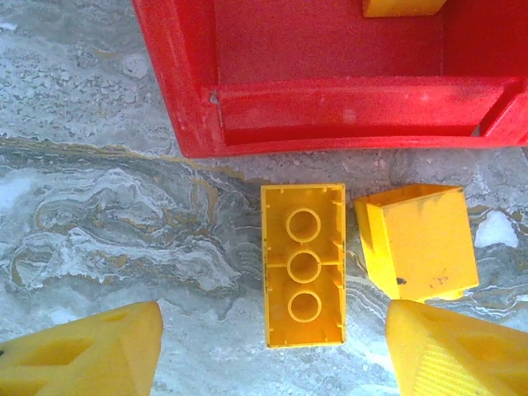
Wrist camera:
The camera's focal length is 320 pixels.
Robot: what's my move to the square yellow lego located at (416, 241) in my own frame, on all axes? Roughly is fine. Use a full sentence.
The gripper-frame move from the fingertips to the square yellow lego located at (416, 241) is 5cm to the right, 1cm up and 3cm forward.
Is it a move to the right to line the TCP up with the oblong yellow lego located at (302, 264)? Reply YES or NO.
YES.
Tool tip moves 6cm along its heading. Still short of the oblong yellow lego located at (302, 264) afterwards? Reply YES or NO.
NO.
